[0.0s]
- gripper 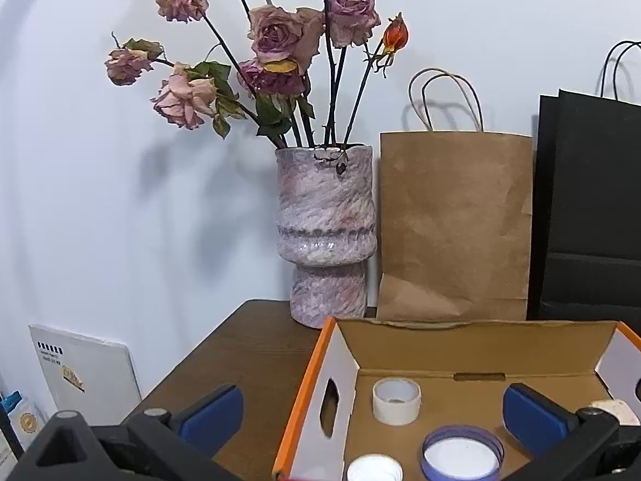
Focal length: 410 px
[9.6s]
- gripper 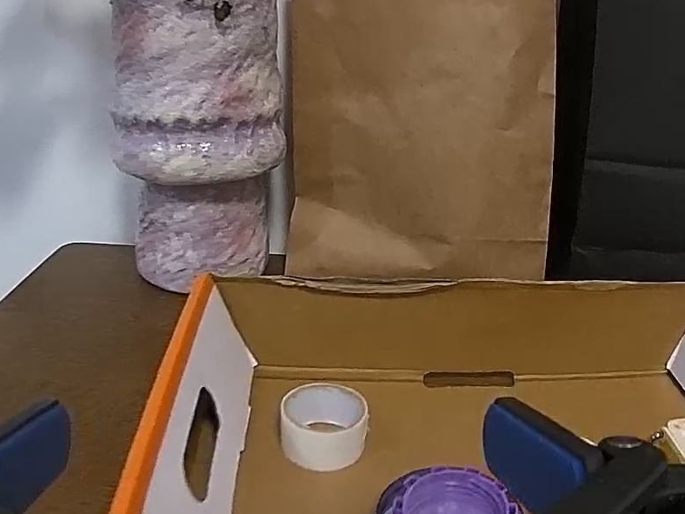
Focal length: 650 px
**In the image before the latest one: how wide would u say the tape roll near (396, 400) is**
4.4 cm

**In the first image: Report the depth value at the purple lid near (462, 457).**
30.5 cm

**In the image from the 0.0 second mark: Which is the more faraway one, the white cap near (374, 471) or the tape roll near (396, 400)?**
the tape roll

